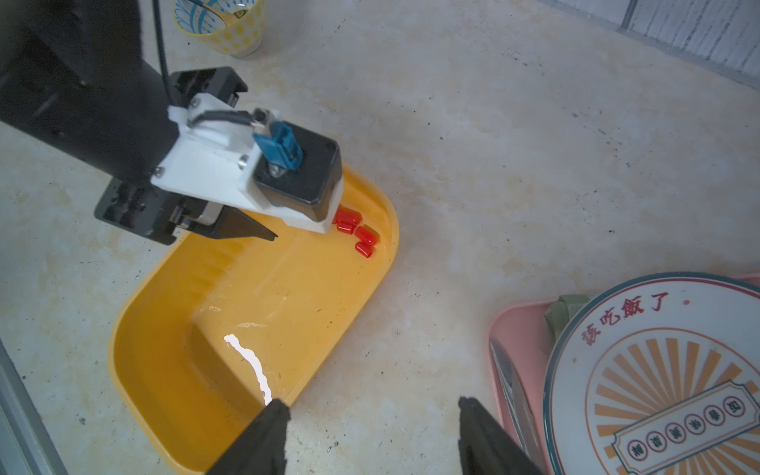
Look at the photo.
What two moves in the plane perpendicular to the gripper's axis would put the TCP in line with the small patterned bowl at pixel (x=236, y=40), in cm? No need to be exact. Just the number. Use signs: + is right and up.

-17, 16

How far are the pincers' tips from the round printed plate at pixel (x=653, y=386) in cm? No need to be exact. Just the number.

24

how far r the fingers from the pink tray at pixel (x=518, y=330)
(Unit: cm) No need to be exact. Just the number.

19

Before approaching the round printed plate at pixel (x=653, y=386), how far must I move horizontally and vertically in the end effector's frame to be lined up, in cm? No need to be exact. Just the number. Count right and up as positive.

21, -8

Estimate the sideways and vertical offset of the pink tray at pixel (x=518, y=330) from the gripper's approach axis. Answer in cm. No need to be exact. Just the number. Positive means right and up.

12, -7

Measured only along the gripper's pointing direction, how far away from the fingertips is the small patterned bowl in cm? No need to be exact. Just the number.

34

